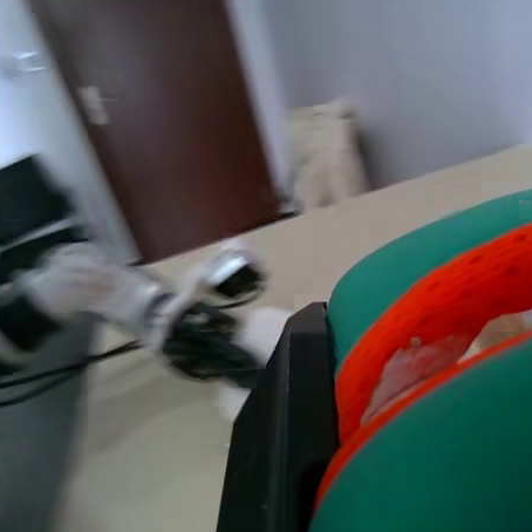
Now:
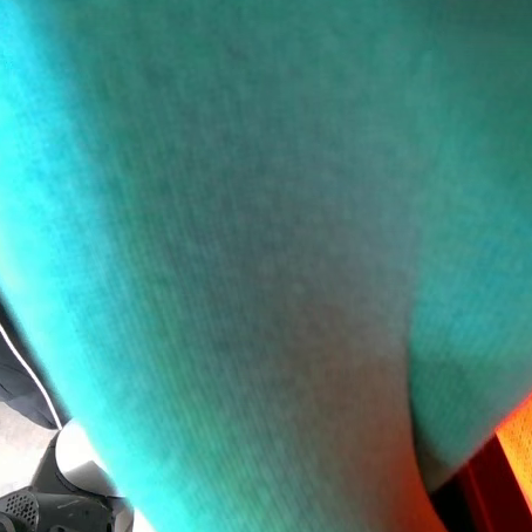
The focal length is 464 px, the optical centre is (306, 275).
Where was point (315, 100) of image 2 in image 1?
out of view
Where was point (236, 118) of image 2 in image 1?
out of view
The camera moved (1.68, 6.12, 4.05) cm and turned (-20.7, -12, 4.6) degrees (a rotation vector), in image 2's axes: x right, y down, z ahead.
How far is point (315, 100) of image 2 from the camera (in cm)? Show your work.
Match in image 1: out of view, so can't triangulate
Depth by eye: about 4.8 cm
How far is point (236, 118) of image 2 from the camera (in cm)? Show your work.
Match in image 1: out of view, so can't triangulate
Depth by eye: about 4.7 cm
